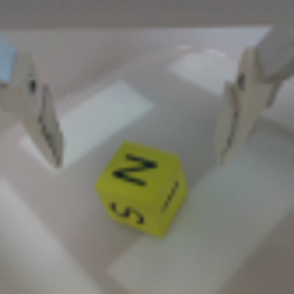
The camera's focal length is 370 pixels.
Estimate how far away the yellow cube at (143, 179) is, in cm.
19.0
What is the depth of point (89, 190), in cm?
22.9
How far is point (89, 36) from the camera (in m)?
0.302
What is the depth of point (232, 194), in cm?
21.2
